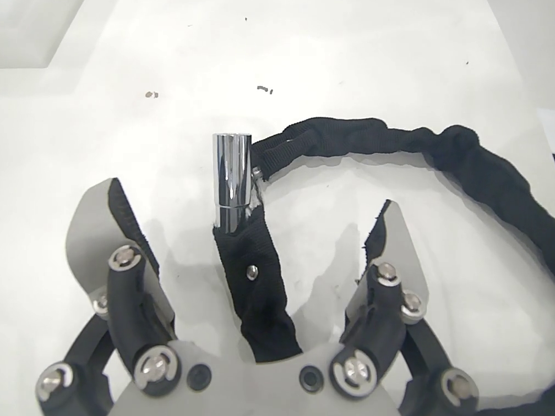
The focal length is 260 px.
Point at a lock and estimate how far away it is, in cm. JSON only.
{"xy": [232, 184], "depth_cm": 12.2}
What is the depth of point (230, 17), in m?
0.217
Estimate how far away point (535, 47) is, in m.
0.220
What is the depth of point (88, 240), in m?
0.089
